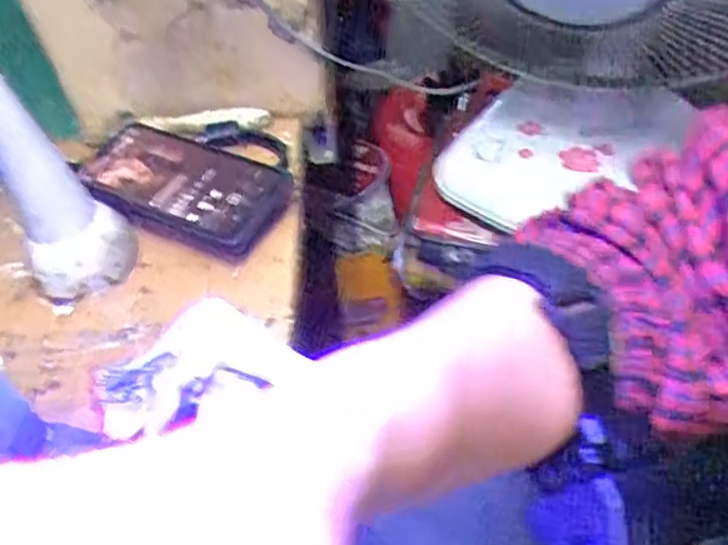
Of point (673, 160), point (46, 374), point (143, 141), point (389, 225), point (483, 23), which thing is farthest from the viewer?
point (389, 225)

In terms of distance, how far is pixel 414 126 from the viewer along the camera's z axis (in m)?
1.11

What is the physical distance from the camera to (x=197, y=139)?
52.9cm

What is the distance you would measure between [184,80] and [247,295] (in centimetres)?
20.4

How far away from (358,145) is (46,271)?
68.8 cm

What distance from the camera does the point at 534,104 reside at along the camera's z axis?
2.375 ft

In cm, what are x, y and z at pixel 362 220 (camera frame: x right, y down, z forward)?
(-0.3, -7.2, 97.3)

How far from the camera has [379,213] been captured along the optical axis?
3.221ft

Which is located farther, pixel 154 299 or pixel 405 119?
pixel 405 119

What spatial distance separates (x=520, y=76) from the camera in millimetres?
664

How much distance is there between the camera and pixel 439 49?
682 millimetres

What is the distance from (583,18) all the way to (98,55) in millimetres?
352

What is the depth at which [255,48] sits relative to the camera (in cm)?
51.4

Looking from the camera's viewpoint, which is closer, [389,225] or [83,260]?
[83,260]

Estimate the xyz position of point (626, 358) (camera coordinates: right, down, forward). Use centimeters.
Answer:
(9.0, 2.9, 24.0)

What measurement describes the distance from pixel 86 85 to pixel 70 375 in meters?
0.24

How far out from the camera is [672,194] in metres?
0.26

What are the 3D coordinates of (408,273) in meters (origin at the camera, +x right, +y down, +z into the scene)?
(0.046, 0.001, 0.733)

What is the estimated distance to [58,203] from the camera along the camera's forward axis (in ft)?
1.36

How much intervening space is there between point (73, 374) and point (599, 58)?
478 mm

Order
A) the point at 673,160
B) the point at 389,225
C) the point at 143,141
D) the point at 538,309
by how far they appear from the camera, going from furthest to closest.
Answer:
1. the point at 389,225
2. the point at 143,141
3. the point at 673,160
4. the point at 538,309

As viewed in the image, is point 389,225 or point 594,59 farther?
point 389,225

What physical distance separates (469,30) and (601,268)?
0.41m
